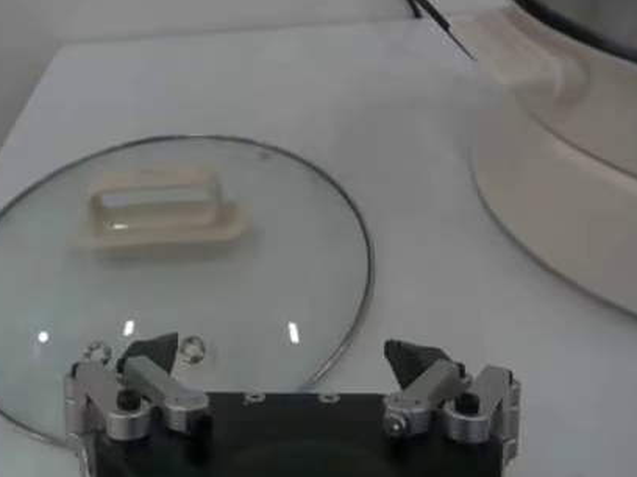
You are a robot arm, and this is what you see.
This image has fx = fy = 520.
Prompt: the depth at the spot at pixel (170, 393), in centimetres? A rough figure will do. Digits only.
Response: 15

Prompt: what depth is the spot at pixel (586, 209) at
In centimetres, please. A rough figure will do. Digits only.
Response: 30

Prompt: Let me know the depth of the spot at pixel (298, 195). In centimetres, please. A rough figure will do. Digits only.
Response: 38

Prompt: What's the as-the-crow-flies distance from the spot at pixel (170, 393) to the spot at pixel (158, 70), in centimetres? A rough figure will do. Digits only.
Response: 46

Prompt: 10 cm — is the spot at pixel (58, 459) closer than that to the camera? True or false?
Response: false

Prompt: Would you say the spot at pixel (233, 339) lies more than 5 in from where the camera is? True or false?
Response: true

